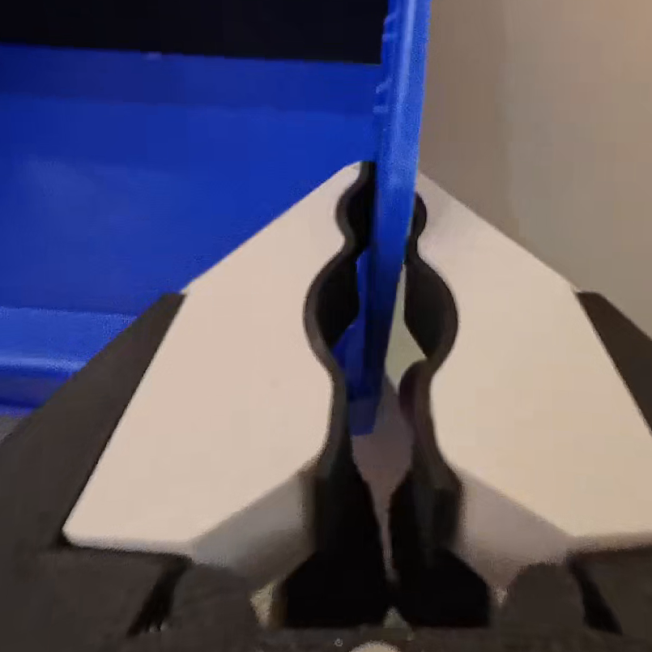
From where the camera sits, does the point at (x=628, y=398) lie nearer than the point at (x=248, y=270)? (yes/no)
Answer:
Yes.
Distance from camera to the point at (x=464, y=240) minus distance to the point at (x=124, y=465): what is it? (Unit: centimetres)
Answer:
2.7 centimetres.
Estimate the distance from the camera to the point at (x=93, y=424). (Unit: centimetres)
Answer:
8.1 centimetres.
